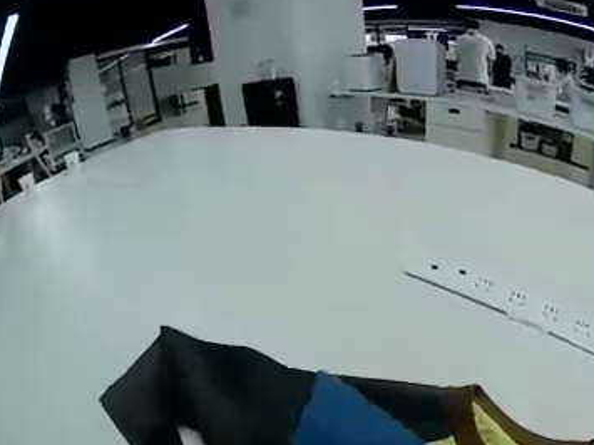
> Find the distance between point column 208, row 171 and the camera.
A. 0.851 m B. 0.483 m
A. 0.851 m
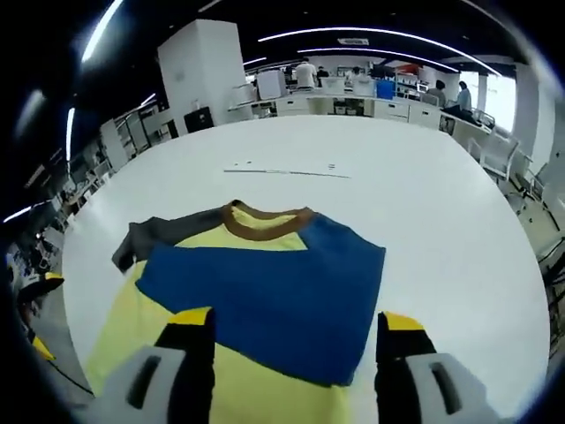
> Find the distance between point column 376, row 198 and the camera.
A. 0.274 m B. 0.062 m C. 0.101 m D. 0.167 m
A. 0.274 m
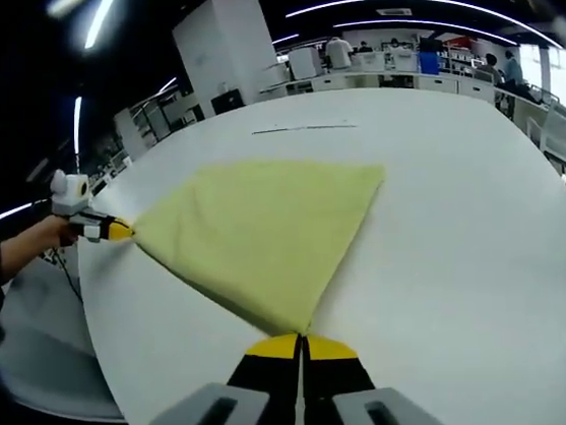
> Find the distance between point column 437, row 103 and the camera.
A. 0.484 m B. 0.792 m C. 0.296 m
A. 0.484 m
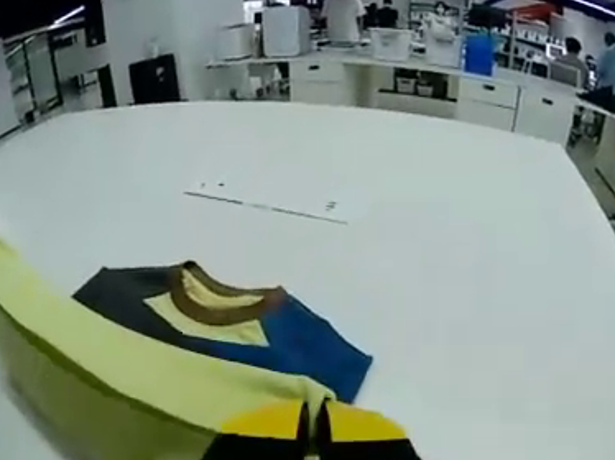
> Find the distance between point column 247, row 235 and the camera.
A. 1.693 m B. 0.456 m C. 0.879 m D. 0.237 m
B. 0.456 m
